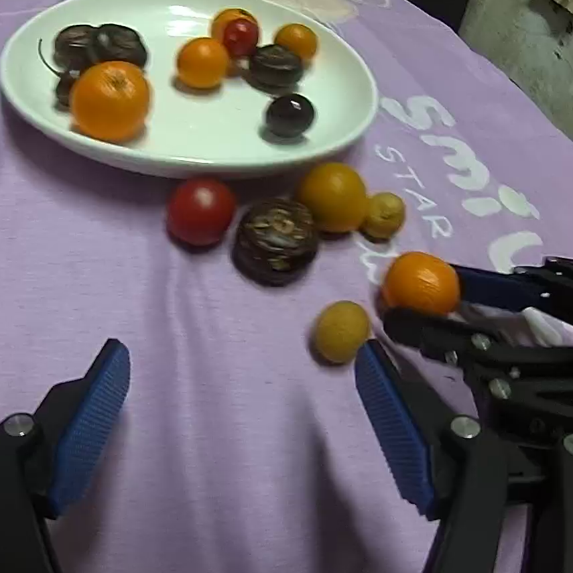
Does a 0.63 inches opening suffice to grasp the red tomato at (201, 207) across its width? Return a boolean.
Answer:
false
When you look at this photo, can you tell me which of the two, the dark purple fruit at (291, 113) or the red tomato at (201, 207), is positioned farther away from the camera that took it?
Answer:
dark purple fruit
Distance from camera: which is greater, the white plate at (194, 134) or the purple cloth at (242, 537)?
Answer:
white plate
